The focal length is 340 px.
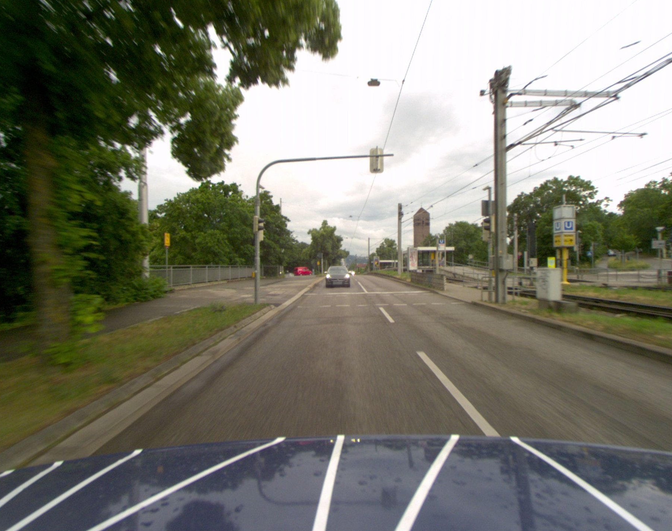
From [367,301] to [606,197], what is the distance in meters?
57.5

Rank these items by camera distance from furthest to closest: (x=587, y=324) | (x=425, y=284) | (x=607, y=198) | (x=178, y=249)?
(x=607, y=198) → (x=178, y=249) → (x=425, y=284) → (x=587, y=324)

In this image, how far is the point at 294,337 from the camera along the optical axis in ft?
26.0

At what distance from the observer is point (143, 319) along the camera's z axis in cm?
996

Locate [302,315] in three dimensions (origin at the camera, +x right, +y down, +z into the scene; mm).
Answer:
(-1131, 1677, 11289)

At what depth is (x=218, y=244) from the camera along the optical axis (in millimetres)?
33021

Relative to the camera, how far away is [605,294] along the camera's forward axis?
14.6 metres

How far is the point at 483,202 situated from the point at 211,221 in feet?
95.9

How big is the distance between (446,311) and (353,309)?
3.24m

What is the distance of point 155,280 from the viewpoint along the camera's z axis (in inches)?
585

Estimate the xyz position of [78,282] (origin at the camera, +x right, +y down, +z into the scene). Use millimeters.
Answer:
(-3555, 242, 4735)

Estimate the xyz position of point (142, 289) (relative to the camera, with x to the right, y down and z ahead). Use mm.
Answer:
(-7860, 994, 13878)

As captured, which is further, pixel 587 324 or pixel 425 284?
pixel 425 284

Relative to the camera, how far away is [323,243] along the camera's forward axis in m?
71.2

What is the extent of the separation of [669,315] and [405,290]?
1109 cm

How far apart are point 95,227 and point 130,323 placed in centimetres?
281

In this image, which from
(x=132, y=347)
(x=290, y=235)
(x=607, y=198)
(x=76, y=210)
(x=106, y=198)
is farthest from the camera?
(x=607, y=198)

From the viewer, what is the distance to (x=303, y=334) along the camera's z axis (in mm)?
8217

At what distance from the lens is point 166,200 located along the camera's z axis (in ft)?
124

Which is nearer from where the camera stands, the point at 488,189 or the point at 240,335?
the point at 240,335

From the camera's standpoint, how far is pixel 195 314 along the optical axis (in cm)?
1073

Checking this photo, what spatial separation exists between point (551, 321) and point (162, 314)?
36.6 ft

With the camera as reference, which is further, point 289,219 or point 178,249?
point 289,219
